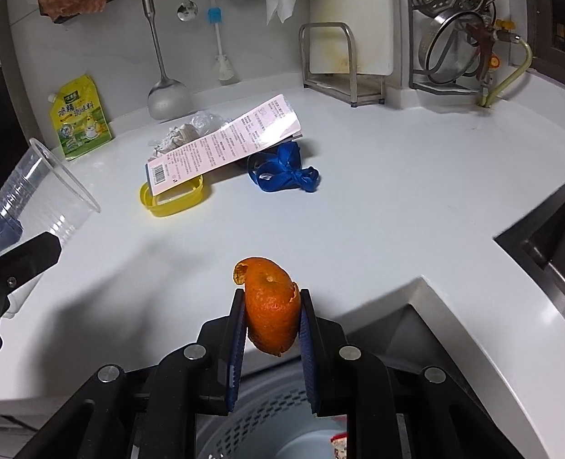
Find the depth of the point at x=439, y=73. Measure in mm. Reply in plain English.
426 mm from the camera.
Any idea how far the point at x=361, y=149 is from the point at x=400, y=230 in mm? Reply in plain English.
About 160 mm, straight-line.
I wonder if the point at x=400, y=230 is further away from the camera than the point at x=329, y=187.
no
Estimate how far from the lens the point at x=368, y=189 is. Measure in mm. Reply in plain English.
275 mm from the camera.
At what distance from the camera does the point at x=135, y=329 appear in mm? Reply in plain English.
I'd say 172 mm.
Quick one: the point at x=150, y=216 nearer the lens than the point at x=361, y=149?
yes
What distance separates the point at x=329, y=187 from the point at x=150, y=216 in mm? Reply in plain English.
Approximately 191 mm.
